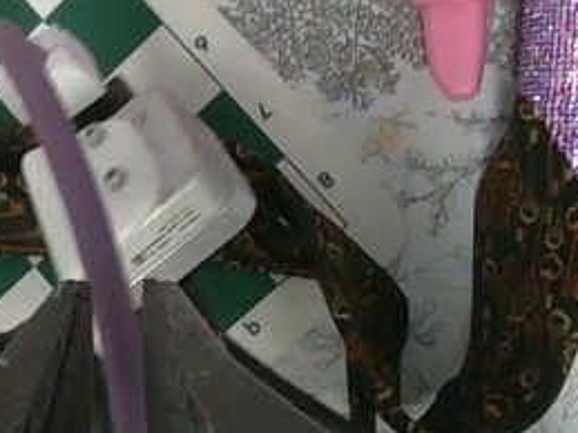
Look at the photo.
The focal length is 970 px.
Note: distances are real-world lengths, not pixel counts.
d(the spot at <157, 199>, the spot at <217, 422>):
14.3 centimetres
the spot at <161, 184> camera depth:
22.7 centimetres
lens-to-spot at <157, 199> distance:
22.8 centimetres
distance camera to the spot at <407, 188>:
39.3 centimetres
